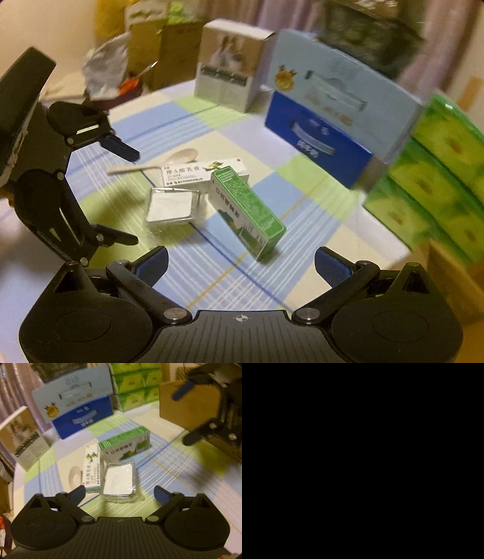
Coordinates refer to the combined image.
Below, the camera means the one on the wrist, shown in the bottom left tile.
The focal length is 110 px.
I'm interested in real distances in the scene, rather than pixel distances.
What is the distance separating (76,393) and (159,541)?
40.6cm

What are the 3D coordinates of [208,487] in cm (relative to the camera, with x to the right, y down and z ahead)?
(18.7, 6.0, 18.2)

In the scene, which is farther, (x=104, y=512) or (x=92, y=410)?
(x=92, y=410)

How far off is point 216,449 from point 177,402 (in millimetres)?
184

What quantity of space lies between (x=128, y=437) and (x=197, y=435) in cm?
15.0

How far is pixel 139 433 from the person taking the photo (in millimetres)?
242

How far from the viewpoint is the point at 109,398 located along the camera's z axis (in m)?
0.384

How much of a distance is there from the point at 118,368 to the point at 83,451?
32.4 centimetres

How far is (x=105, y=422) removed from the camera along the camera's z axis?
16.08 inches

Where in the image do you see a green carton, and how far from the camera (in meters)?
[125,444], 0.239 meters

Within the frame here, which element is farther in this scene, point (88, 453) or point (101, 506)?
point (88, 453)

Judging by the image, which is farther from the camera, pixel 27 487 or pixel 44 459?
pixel 44 459

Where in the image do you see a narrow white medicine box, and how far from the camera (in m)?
[92, 468], 0.233 m

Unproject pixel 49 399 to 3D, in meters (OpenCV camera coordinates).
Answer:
(-0.225, -0.187, 0.263)

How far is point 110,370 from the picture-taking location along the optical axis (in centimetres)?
31.2

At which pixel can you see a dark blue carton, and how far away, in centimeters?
(81, 413), 36.1 centimeters

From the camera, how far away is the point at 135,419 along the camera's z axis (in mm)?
390

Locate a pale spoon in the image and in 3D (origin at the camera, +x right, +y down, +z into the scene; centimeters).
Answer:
(74, 474), at (-10.7, 3.5, 24.4)

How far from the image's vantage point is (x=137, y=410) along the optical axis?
0.440m

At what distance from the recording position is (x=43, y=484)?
0.835 feet

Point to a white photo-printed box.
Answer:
[23,435]

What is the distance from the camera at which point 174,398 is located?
0.174 meters

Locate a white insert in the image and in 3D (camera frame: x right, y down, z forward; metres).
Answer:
[119,482], at (-0.002, 0.040, 0.196)
